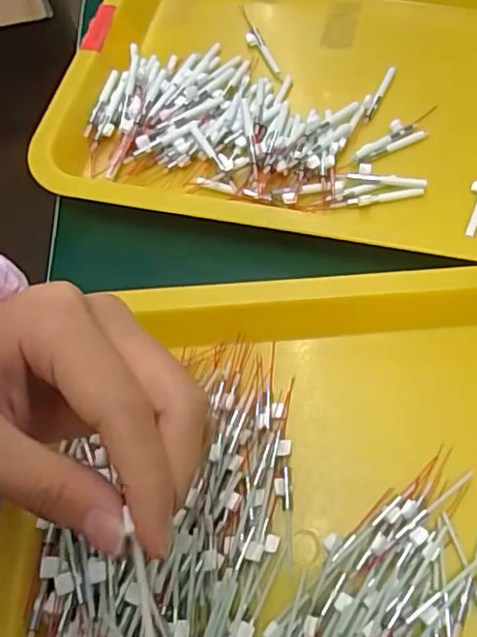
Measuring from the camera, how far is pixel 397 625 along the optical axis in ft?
0.90

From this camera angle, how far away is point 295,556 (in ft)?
1.00

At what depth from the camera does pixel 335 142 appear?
37.8 centimetres

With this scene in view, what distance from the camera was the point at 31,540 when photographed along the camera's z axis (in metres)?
0.30

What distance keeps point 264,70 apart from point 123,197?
0.15m

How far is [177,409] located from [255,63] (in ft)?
1.07

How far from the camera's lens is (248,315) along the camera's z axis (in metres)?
0.33

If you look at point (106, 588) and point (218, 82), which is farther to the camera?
point (218, 82)

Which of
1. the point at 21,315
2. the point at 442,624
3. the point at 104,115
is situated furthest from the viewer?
the point at 104,115

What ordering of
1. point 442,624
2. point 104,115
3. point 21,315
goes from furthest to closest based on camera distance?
point 104,115
point 442,624
point 21,315

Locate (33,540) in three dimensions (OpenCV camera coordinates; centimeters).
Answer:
(-9.1, 9.9, 30.1)

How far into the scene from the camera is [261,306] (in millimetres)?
330

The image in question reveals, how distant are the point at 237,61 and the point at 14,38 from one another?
27.3 cm

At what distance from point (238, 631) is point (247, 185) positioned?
24.6 cm

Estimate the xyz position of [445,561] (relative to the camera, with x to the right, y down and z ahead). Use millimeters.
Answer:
(99, 114, 290)

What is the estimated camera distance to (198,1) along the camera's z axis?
0.47 m

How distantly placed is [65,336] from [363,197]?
0.798 feet

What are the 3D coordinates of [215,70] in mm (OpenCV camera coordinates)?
(-15, -178, 425)

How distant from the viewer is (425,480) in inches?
12.17

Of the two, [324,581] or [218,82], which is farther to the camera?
[218,82]

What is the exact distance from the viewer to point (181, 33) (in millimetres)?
447

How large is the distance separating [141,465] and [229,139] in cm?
27.2

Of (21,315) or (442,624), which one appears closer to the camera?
(21,315)
